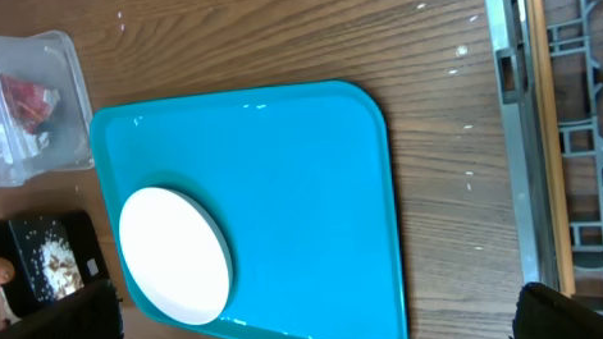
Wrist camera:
So is the point at x=77, y=76 further from the camera than 100 centimetres, would you say? -> no
So is the point at x=159, y=32 further from the camera than 70 centimetres, would you say? -> no
So is the point at x=388, y=189 further from the camera than 20 centimetres, would you say? -> yes
So is the point at x=321, y=22 further from the camera than 20 centimetres, would you say? -> yes
So is the point at x=383, y=211 further from the camera than 60 centimetres, would you say? -> no
So is the point at x=543, y=328 further from the camera than 4.7 centimetres, would you say? -> yes
